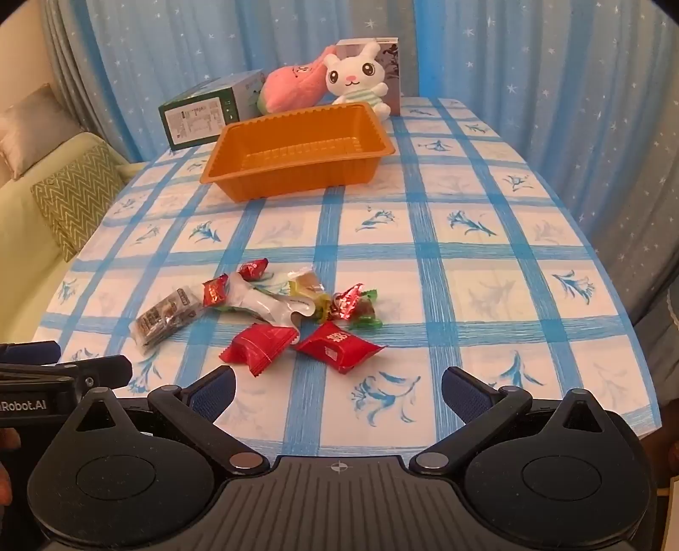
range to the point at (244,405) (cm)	24.9
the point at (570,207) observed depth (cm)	84.6
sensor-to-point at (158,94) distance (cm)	96.2
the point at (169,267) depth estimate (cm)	37.5
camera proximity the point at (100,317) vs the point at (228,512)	point at (228,512)
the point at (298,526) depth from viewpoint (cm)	4.0
